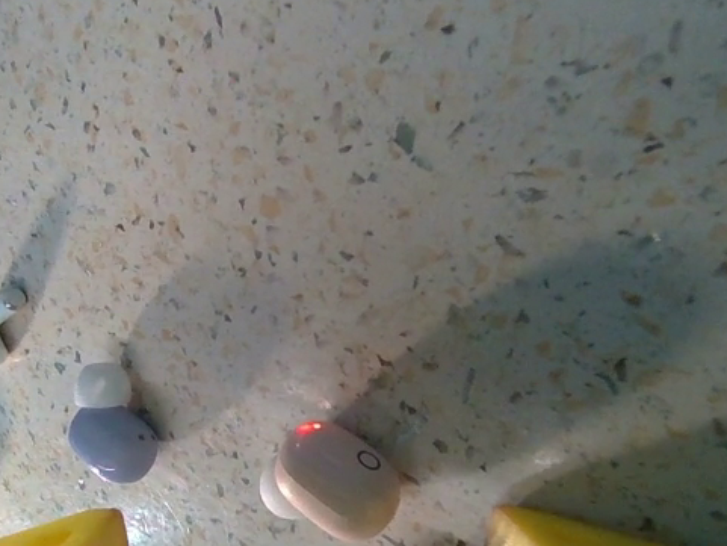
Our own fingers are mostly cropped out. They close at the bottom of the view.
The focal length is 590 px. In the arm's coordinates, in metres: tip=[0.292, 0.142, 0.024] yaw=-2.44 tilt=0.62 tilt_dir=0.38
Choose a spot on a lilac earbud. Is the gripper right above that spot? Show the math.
Lilac earbud: at (112, 434)
Where the gripper would land: (314, 532)
Error right in the picture ≈ -0.054 m
Error up in the picture ≈ 0.001 m
Picture right, in the arm's axes = (cos(yaw), sin(yaw)) = (cos(-2.44), sin(-2.44)) = (-0.764, -0.645)
Picture up, in the arm's axes = (-sin(yaw), cos(yaw)) = (0.645, -0.764)
Move = error right × picture right + error up × picture up = -0.054 × (-0.764, -0.645) + 0.001 × (0.645, -0.764) = (0.042, 0.034) m
Goal = tip + move = (0.292, 0.142) + (0.042, 0.034) = (0.334, 0.176) m
Length of the move = √(0.042² + 0.034²) = 0.054 m
Lined up (within 0.02 m)? 0.054 ≥ 0.02, so no
